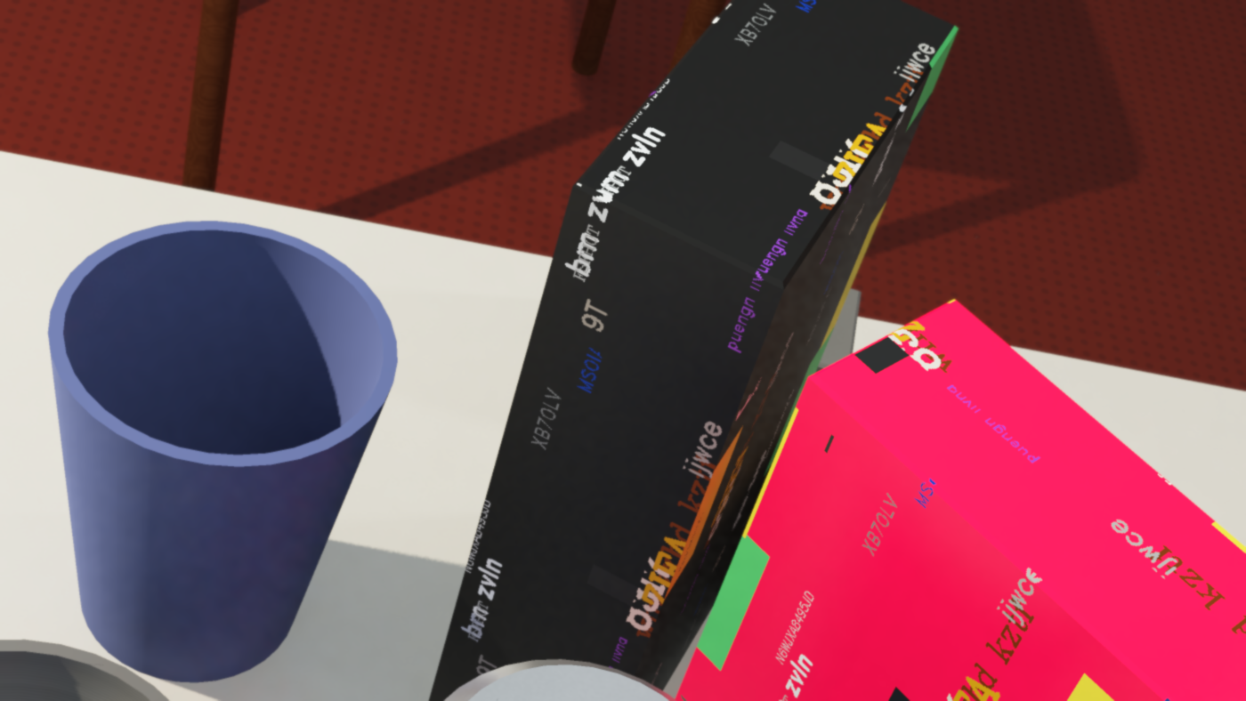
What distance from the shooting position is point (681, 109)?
377mm

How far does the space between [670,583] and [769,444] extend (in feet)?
0.219

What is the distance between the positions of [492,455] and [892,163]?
16.6cm

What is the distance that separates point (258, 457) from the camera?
0.415 m

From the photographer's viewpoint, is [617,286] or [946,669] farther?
[617,286]

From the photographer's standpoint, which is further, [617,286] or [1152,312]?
[1152,312]

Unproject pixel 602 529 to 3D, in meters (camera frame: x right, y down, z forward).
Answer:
(-0.004, 0.034, 0.402)

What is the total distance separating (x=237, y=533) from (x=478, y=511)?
0.109m

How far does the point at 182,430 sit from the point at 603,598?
0.420 ft

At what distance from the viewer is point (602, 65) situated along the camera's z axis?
7.321 ft

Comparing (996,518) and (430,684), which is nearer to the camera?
(996,518)

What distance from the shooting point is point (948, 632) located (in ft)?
1.094

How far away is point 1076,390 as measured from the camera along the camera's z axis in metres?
0.618

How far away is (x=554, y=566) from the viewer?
0.414m

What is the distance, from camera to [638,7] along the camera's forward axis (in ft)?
7.617

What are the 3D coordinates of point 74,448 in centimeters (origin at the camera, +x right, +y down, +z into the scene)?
(-11.1, 2.0, 43.0)

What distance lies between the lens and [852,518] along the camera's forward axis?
1.118 ft
